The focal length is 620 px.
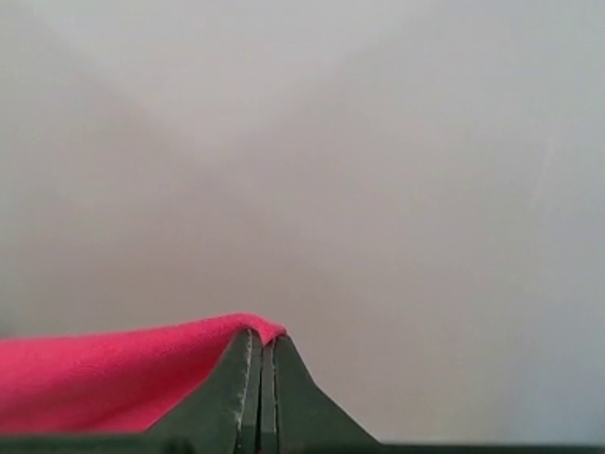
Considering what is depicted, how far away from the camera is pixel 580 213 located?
0.56 m

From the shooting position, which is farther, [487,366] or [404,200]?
[487,366]

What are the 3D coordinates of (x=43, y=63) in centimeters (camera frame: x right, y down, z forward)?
(-25.7, -16.1, 60.9)

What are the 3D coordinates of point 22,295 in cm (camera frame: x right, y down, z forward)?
(-37.8, 9.2, 81.0)

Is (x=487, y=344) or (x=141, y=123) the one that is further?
(x=487, y=344)

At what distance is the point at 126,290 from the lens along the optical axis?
756 mm

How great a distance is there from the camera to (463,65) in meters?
0.52

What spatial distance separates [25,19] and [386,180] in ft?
1.24

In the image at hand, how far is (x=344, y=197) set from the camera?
612 mm

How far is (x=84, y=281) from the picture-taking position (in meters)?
0.77

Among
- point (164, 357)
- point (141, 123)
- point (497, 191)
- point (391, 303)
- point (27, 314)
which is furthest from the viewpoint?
point (27, 314)

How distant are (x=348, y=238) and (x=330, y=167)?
0.268 feet

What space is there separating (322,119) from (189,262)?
24.2 cm

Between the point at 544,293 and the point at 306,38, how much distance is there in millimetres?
338

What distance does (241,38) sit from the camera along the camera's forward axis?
0.55 m

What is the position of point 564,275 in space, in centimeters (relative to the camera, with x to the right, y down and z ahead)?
(25.2, 4.7, 60.2)

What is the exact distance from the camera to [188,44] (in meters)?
0.56

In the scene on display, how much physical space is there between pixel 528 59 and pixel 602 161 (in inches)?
4.39

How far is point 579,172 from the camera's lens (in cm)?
54.5

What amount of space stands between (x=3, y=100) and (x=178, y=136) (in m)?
0.20

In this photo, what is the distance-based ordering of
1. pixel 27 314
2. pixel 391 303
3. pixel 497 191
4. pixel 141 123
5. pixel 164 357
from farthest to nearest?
pixel 27 314, pixel 391 303, pixel 141 123, pixel 497 191, pixel 164 357

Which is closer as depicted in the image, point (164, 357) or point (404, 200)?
point (164, 357)

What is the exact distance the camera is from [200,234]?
0.68m
